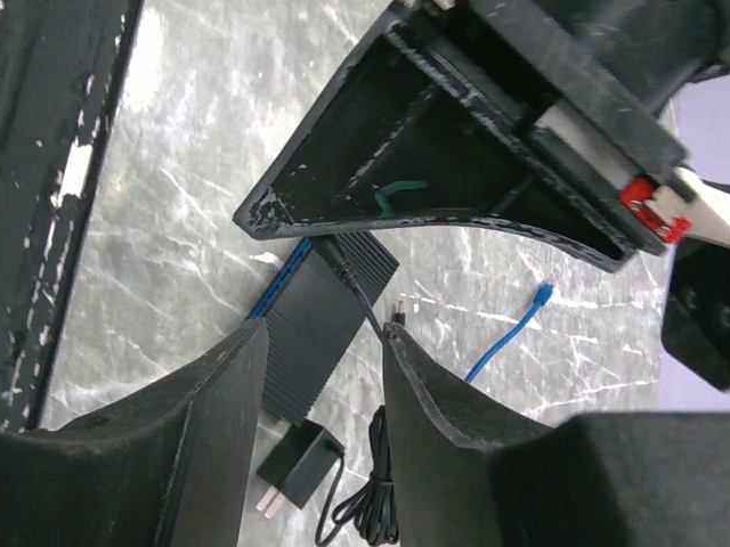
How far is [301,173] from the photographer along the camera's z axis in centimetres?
16.3

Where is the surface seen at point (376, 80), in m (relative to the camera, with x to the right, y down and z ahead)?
(0.003, -0.059, 0.150)

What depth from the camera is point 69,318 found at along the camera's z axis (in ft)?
0.869

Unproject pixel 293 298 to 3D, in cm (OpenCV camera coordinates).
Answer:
(-4.7, 1.6, 32.0)

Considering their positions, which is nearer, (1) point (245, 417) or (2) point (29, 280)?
(1) point (245, 417)

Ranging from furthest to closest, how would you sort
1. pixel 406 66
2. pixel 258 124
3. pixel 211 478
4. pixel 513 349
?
pixel 513 349, pixel 258 124, pixel 406 66, pixel 211 478

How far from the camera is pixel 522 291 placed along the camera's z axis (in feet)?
1.665

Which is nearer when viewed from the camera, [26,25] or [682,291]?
[682,291]

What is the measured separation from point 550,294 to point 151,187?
390mm

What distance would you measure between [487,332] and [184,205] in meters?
0.301

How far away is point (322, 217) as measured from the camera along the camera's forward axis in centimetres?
16.5

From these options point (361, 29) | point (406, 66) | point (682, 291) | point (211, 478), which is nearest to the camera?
point (211, 478)

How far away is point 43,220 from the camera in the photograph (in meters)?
0.258

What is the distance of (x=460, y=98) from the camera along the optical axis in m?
0.139

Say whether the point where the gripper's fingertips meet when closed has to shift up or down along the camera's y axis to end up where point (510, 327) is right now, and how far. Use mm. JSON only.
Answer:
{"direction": "down", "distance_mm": 35}

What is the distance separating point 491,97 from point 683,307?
10.0 cm

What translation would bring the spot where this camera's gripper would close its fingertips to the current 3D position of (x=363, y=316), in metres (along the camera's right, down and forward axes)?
(0.012, 0.012, 0.205)

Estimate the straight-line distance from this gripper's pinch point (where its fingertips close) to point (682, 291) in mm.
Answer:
124

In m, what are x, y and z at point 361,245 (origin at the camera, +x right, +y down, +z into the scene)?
(-0.003, -0.020, 0.352)

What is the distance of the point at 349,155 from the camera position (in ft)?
0.522

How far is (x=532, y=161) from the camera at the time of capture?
0.463 feet

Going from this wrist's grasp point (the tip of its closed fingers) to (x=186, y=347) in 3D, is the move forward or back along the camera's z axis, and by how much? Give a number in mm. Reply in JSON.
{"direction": "forward", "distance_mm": 155}

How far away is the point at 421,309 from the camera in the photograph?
423 mm

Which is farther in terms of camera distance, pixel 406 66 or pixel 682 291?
pixel 682 291

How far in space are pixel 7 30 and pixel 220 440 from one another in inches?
10.84

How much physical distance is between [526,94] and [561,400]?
47.8 centimetres

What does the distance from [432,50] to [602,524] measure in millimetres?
129
